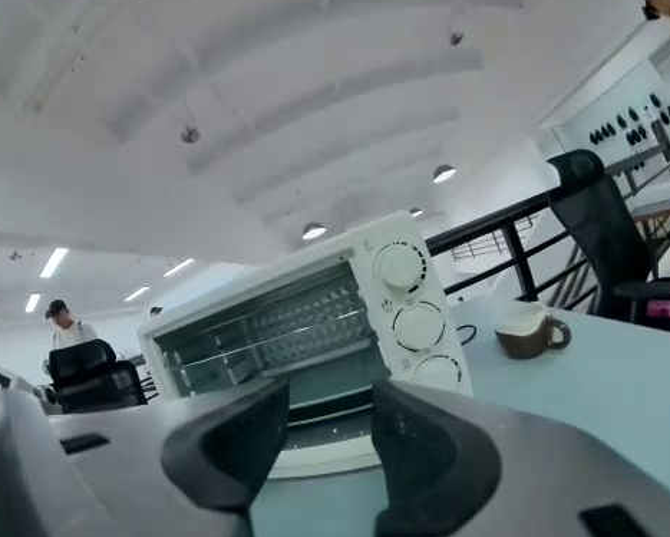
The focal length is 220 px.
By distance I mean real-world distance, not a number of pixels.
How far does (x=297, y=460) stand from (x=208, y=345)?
0.270 m

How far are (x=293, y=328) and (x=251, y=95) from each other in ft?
10.668

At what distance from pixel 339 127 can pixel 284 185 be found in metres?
1.657

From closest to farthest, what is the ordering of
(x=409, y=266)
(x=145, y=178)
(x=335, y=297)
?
(x=409, y=266) → (x=335, y=297) → (x=145, y=178)

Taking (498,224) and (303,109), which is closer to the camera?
(498,224)

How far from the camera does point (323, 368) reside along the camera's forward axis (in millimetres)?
472

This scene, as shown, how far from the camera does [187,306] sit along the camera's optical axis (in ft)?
0.800

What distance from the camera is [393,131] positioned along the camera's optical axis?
3866mm

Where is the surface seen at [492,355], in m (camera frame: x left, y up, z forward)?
(-0.290, -0.157, 0.332)

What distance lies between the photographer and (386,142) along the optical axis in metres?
4.111

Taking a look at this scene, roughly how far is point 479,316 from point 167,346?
27.59 inches

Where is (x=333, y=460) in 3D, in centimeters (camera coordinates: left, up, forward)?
(0.1, -22.5, 20.4)

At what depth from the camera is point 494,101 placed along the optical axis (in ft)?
10.160

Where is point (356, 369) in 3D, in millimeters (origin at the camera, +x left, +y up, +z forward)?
(-48, -224, 453)

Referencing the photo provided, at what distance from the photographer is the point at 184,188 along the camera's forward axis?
2.994m

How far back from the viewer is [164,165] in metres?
2.580

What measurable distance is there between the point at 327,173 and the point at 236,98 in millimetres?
2468

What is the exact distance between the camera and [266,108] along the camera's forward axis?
104.29 inches

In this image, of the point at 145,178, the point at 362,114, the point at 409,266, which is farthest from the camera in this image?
the point at 362,114

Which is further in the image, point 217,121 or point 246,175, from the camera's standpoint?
point 246,175

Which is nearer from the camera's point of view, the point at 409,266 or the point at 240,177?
the point at 409,266

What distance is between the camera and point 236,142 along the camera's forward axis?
2.989 metres

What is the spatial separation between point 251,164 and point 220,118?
1110 mm
